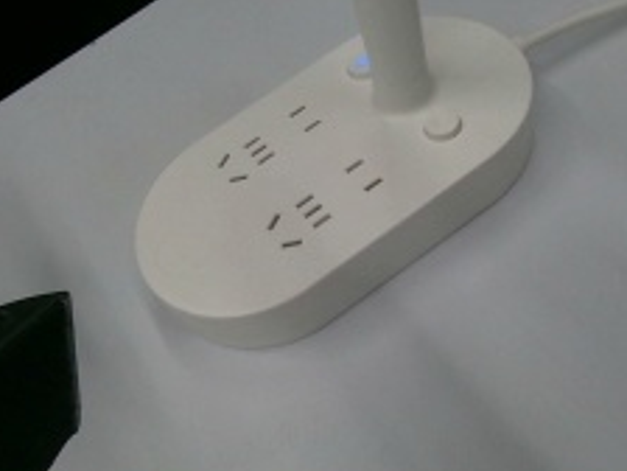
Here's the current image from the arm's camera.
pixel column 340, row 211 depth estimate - 236 mm
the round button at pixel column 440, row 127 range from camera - 242 mm
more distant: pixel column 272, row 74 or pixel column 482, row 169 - pixel column 272, row 74
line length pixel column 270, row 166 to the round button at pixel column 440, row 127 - 72 mm
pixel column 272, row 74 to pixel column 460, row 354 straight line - 195 mm
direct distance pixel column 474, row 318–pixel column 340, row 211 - 65 mm
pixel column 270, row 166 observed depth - 259 mm
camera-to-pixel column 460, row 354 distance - 222 mm
